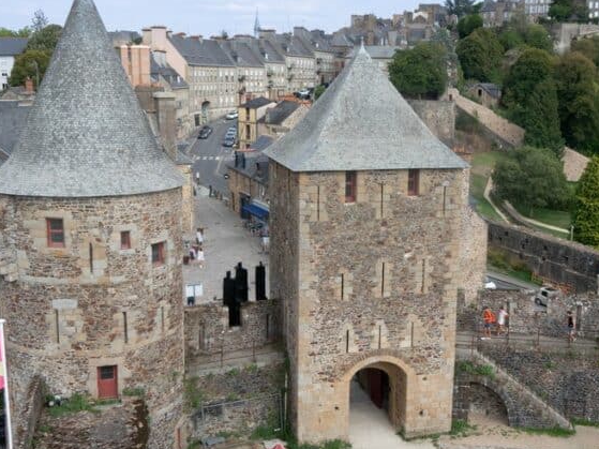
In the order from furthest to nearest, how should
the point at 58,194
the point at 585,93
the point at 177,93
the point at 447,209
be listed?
the point at 177,93 → the point at 585,93 → the point at 447,209 → the point at 58,194

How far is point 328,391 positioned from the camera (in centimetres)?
1889

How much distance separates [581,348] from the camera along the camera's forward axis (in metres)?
21.1

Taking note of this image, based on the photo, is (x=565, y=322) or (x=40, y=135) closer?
(x=40, y=135)

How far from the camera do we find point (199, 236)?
125ft

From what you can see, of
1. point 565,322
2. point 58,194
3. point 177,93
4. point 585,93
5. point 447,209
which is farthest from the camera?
point 177,93

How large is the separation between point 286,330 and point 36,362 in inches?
246

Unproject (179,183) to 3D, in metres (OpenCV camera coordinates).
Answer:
(-2.67, -0.92, 16.99)

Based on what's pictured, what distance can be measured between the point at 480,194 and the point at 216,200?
18231 mm

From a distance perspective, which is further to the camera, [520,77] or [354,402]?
[520,77]

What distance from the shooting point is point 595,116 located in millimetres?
59095

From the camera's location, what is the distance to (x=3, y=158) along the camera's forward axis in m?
34.6

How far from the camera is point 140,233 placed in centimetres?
1648

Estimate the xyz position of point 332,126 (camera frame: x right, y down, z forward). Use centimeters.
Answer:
(82, -239, 1810)

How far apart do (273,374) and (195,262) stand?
52.3 feet

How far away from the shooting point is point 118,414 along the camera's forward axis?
16.3 m

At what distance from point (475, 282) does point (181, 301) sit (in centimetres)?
1452

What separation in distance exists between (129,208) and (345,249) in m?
5.23

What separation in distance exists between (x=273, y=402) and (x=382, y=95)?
27.6 feet

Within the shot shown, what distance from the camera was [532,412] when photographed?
20.2 meters

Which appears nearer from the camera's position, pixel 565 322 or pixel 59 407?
pixel 59 407

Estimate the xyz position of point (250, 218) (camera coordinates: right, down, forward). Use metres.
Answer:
(-2.84, -0.39, 44.11)

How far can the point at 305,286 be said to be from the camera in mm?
18133
